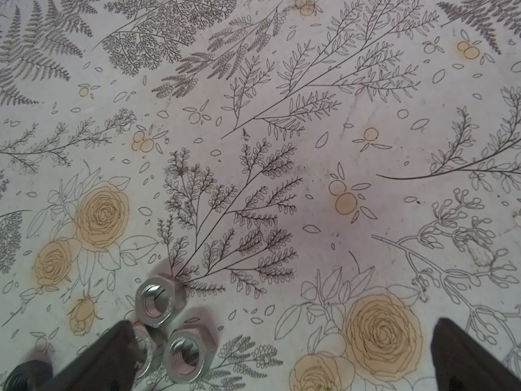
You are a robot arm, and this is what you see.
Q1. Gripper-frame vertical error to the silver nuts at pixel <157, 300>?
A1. Down 5.3 cm.

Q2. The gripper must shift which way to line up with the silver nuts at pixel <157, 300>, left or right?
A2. Left.

